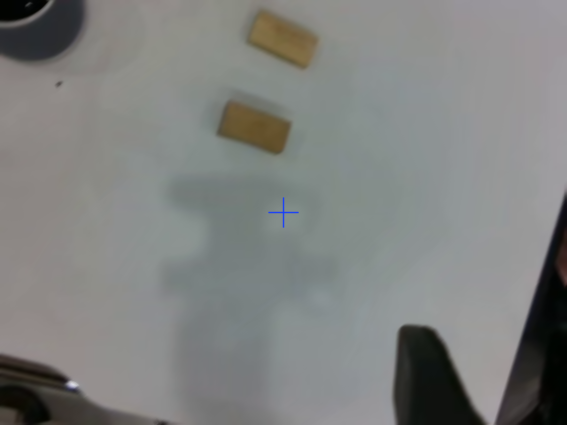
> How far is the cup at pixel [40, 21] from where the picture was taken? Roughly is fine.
0.39 m
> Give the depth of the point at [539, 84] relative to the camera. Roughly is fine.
0.56 m
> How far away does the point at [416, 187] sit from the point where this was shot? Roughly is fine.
0.54 m
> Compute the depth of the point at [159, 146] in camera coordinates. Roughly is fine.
0.49 m
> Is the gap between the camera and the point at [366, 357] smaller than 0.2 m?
no
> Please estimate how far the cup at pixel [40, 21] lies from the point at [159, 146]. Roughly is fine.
0.14 m
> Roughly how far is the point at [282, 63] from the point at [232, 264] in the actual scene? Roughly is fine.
0.19 m
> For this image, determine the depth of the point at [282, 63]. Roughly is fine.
0.51 m
